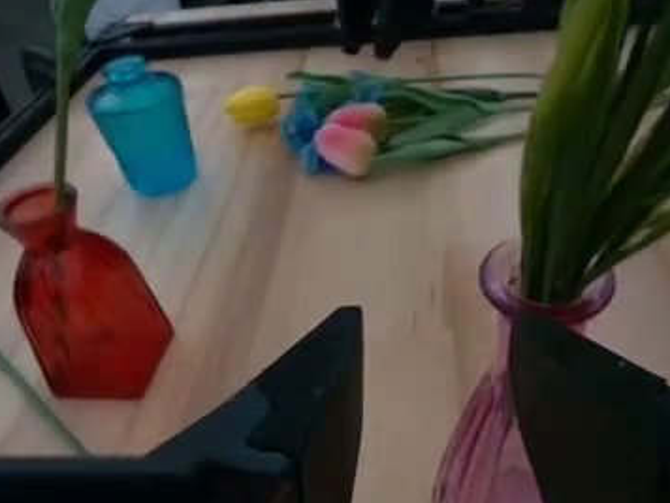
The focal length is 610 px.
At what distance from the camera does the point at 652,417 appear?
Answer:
6.4 cm
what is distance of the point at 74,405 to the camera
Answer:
34.0 cm
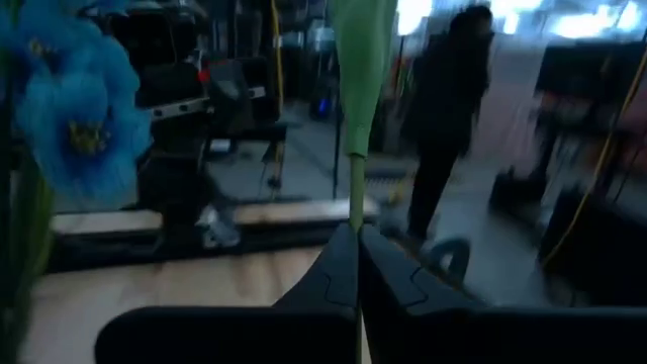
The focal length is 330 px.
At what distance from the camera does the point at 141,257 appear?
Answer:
45.8 cm
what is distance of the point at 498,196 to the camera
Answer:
286.6 cm
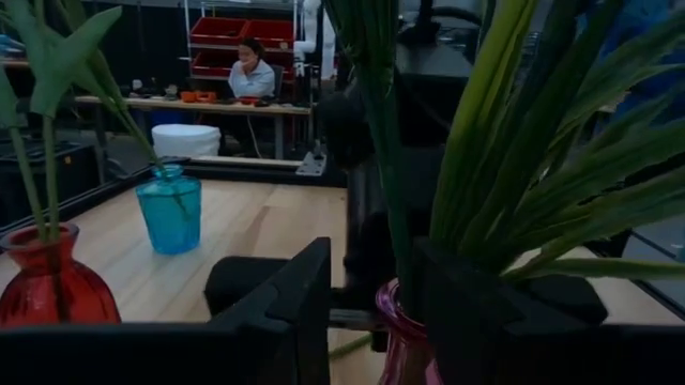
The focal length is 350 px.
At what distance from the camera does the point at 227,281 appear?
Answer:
16.5 cm
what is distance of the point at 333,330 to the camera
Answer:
30.1 cm
